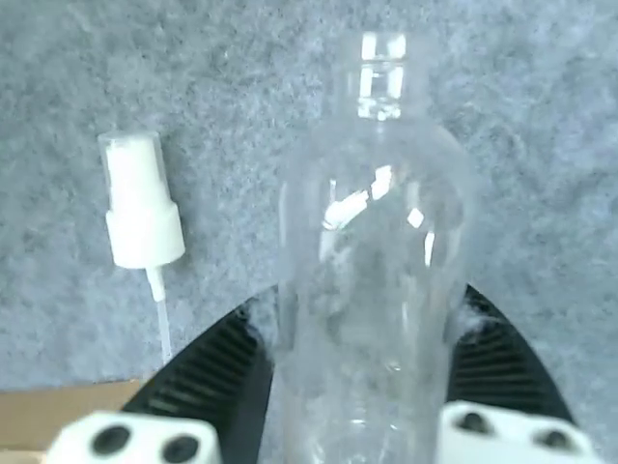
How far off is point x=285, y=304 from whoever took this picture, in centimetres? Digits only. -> 12.0
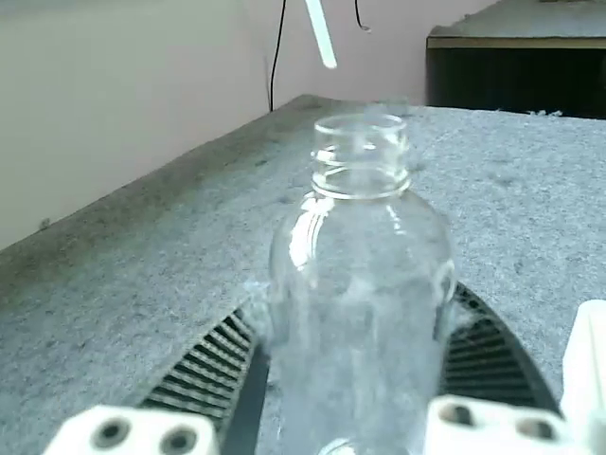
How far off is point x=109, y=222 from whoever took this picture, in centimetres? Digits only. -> 45.4
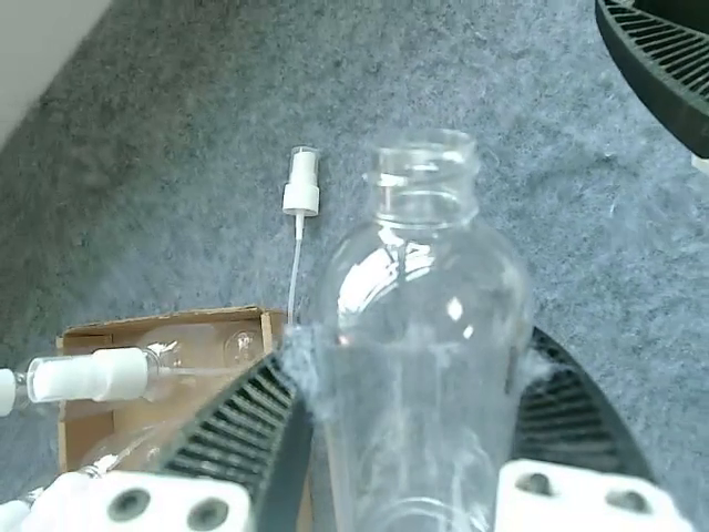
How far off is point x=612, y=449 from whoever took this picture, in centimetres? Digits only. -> 8.4
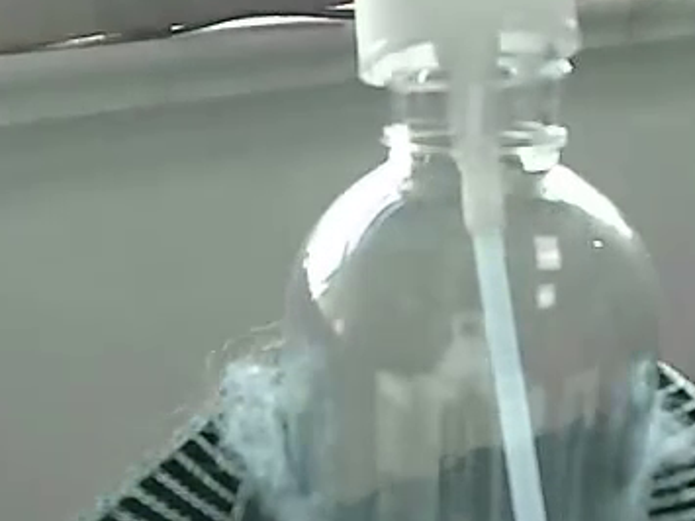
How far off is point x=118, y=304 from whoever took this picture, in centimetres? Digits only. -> 43.6
